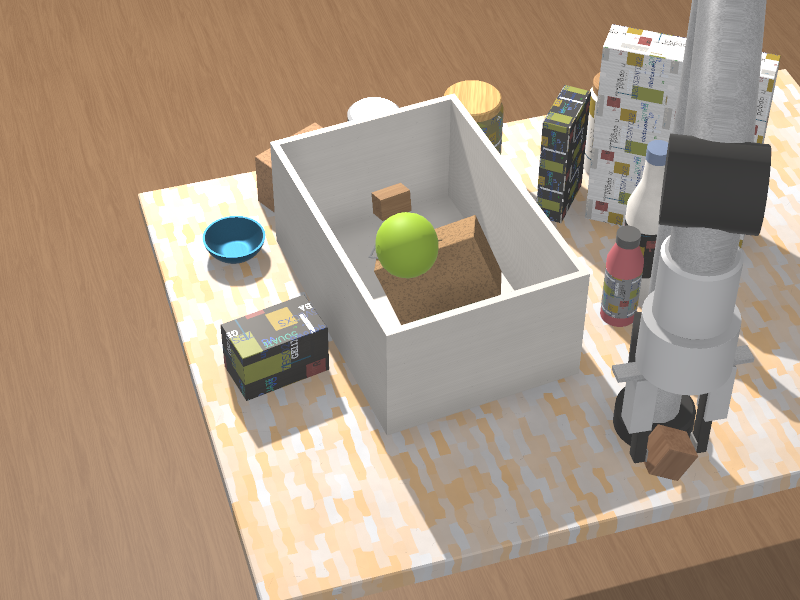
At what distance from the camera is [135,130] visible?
3.443 meters

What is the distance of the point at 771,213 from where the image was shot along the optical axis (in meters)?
2.292

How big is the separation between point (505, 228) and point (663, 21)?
68.26 inches

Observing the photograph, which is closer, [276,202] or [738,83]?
[738,83]

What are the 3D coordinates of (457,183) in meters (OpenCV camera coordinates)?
(0.078, -0.158, 2.264)

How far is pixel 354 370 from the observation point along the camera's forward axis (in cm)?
205.7

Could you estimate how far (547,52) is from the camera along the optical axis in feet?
11.956

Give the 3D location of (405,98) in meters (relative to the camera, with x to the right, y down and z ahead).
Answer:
(0.012, -0.427, 3.524)

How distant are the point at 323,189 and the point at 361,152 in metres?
0.071

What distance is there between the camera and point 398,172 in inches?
88.41

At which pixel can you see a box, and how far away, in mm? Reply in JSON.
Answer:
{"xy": [563, 152], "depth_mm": 2192}

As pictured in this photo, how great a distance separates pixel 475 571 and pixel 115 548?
578 millimetres

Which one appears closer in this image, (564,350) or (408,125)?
(564,350)

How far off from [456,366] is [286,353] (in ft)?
0.692

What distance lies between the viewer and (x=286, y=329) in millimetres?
2021

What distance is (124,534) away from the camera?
2691mm

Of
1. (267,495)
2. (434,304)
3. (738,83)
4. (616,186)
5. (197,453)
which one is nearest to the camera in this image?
(738,83)

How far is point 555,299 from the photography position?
1.961 meters
